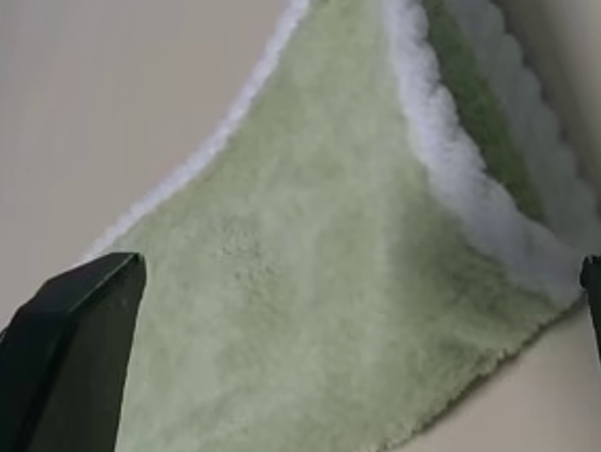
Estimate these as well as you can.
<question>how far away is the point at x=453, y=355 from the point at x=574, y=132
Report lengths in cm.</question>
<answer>Around 5.0 cm.</answer>
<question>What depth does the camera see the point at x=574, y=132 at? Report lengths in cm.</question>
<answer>Around 16.3 cm.</answer>
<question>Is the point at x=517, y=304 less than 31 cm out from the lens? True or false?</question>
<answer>True.</answer>
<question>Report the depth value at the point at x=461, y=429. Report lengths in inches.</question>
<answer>Around 7.1 in.</answer>
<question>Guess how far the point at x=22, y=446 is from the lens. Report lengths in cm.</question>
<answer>Around 8.0 cm.</answer>
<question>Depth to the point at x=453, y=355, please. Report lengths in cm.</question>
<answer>Around 16.9 cm.</answer>
